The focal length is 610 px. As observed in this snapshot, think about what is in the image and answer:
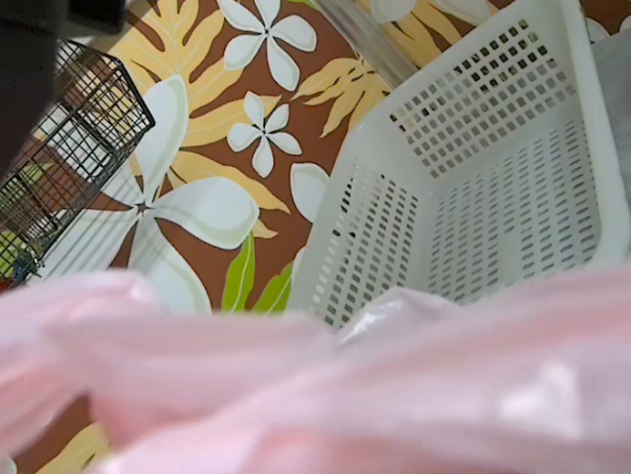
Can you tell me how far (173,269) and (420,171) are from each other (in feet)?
0.913

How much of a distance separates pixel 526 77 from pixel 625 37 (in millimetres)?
110

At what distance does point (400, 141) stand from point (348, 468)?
1.931ft

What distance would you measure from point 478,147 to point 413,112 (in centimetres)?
7.1

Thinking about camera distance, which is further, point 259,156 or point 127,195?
point 259,156

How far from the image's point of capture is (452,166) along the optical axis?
637mm

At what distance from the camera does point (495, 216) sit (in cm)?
55.2

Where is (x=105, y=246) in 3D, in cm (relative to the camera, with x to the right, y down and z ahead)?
(-21.4, 0.6, 62.2)

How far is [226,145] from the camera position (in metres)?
0.709

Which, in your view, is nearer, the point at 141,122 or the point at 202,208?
the point at 141,122

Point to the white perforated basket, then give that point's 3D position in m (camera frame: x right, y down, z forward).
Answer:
[480, 163], at (0.163, -0.072, 0.617)

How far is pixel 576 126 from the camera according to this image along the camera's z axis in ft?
1.781

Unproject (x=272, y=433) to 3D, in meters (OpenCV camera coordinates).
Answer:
(-0.005, 0.020, 0.073)

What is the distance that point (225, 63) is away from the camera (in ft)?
2.366

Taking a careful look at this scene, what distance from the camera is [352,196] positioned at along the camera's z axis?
23.54 inches

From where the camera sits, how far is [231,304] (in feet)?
2.269

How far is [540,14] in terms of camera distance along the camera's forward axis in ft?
1.728
